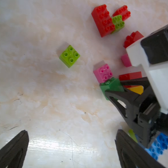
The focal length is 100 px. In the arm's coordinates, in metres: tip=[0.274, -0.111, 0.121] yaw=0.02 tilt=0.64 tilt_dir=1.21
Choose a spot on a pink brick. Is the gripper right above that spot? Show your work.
Pink brick: at (126, 60)
Where the gripper would land: (56, 114)
Error right in the image ≈ 0.174 m
Error up in the image ≈ 0.119 m
Image right, in the arm's axes = (cos(yaw), sin(yaw)) = (cos(0.02), sin(0.02)) = (1.000, 0.020)
Image up, in the arm's axes = (-sin(yaw), cos(yaw)) = (-0.020, 1.000)
Move = error right × image right + error up × image up = 0.174 × (1.000, 0.020) + 0.119 × (-0.020, 1.000) = (0.172, 0.122) m
Target = tip + move = (0.274, -0.111) + (0.172, 0.122) = (0.446, 0.011) m
Distance to move = √(0.172² + 0.122²) = 0.211 m
Lined up (within 0.02 m)? 0.211 ≥ 0.02, so no
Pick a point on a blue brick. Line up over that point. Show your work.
Blue brick: at (159, 145)
Where the gripper would land: (56, 114)
Error right in the image ≈ 0.198 m
Error up in the image ≈ -0.056 m
Image right, in the arm's axes = (cos(yaw), sin(yaw)) = (cos(0.02), sin(0.02)) = (1.000, 0.020)
Image up, in the arm's axes = (-sin(yaw), cos(yaw)) = (-0.020, 1.000)
Move = error right × image right + error up × image up = 0.198 × (1.000, 0.020) + (-0.056) × (-0.020, 1.000) = (0.199, -0.052) m
Target = tip + move = (0.274, -0.111) + (0.199, -0.052) = (0.473, -0.163) m
Distance to move = √(0.199² + (-0.052)²) = 0.206 m
Lined up to begin with (within 0.02 m)? 0.206 ≥ 0.02, so no
